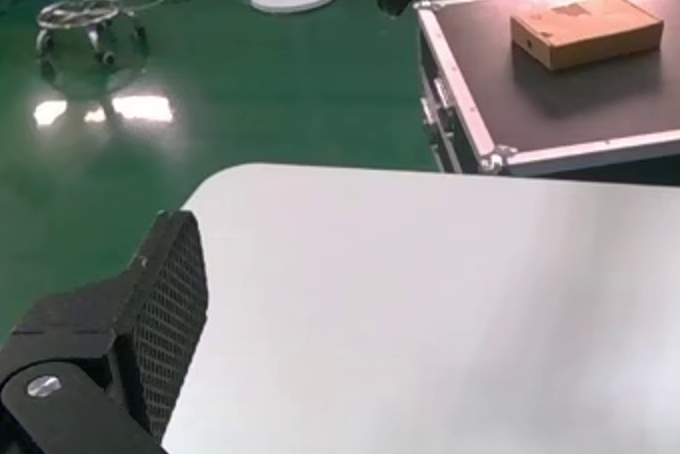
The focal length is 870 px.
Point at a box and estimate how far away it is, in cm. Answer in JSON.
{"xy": [573, 35], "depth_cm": 156.9}
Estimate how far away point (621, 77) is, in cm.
151.5
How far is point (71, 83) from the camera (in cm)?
258.9
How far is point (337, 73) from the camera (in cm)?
262.5
